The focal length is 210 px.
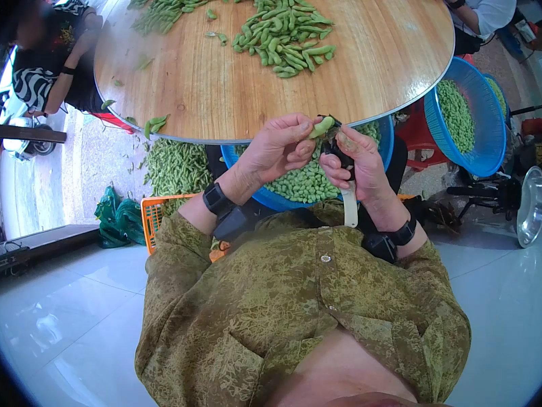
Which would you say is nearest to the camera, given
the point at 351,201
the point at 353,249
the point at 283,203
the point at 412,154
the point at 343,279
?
the point at 343,279

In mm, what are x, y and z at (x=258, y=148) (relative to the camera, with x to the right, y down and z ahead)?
(-17, -73, 274)

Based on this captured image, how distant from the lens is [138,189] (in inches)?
46.75

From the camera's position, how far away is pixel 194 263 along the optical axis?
291 millimetres

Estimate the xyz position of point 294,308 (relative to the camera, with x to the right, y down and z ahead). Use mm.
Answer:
(21, 100, 179)

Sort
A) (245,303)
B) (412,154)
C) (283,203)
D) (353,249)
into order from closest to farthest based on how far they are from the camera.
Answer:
1. (245,303)
2. (353,249)
3. (283,203)
4. (412,154)

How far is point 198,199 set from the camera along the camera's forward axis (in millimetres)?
313

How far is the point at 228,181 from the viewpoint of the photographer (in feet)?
0.991

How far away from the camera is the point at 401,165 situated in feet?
1.856

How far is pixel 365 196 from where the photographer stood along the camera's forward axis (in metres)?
0.287

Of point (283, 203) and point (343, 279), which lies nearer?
point (343, 279)

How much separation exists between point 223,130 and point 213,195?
0.119m

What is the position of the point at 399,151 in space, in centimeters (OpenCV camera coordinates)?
(40.0, -16.2, 54.9)

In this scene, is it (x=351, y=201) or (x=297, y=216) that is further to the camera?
(x=297, y=216)

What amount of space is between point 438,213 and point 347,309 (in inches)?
43.43

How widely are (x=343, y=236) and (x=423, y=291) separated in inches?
5.74

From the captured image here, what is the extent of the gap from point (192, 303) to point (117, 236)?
133.8 cm

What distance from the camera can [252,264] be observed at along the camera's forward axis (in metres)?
0.237

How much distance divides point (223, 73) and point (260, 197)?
0.282 metres

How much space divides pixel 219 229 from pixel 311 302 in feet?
0.591

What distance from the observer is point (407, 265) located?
30.5 centimetres

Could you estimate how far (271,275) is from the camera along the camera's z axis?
0.219 metres

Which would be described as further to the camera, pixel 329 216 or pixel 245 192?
pixel 329 216
